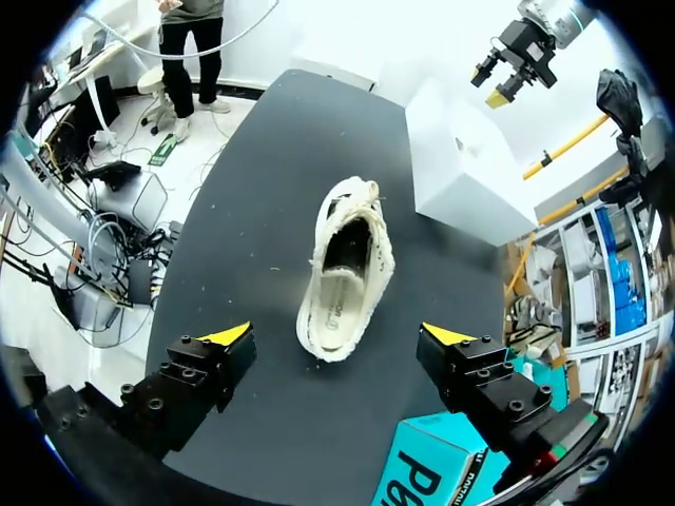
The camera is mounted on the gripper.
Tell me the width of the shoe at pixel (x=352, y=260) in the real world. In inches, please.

3.5 in

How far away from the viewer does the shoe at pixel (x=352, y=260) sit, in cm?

26.6 cm

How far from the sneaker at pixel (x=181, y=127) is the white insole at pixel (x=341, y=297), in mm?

1622 mm

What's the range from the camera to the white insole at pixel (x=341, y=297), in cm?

29.4 cm

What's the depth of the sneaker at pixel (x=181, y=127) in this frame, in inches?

42.5 in

